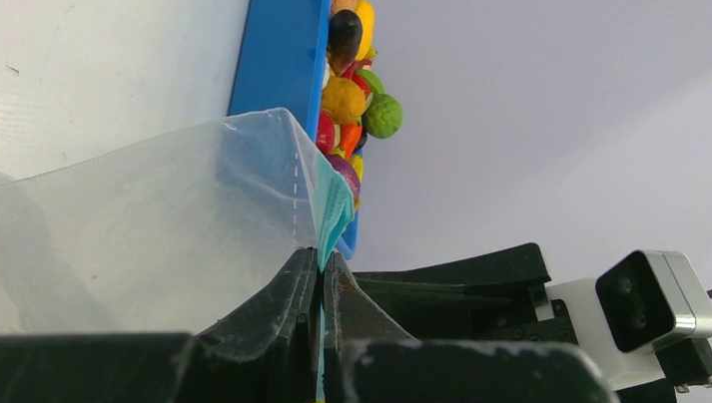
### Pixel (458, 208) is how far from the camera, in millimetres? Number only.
846

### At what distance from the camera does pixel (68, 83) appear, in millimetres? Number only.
301

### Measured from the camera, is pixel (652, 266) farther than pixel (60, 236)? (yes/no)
No

